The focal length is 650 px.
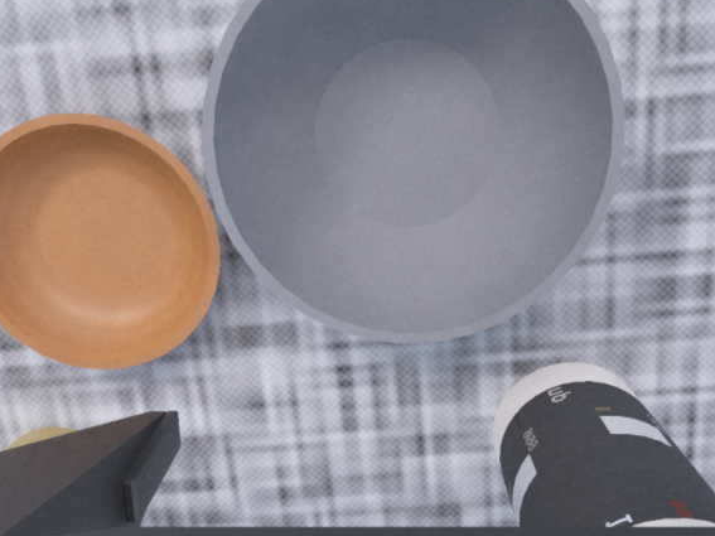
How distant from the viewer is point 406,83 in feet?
0.644

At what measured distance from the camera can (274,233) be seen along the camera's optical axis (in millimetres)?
188

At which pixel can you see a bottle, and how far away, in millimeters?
(595, 457), 168 millimeters

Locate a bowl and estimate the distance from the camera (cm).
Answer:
(412,144), 20.1 cm

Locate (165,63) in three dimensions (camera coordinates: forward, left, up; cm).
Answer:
(20.2, 5.8, 6.2)

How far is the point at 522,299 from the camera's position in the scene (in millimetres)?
174

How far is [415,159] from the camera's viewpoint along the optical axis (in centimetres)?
20.2

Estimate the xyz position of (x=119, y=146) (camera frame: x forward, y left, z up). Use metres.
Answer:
(0.199, 0.072, 0.036)

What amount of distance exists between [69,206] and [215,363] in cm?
7.0

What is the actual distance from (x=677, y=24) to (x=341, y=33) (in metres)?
0.100

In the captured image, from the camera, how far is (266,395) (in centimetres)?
23.0

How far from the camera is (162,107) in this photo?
0.673 ft

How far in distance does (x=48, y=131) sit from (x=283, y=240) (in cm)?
7.5

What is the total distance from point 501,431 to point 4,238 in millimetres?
172

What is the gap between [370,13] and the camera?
18.5cm

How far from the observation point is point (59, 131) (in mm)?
194
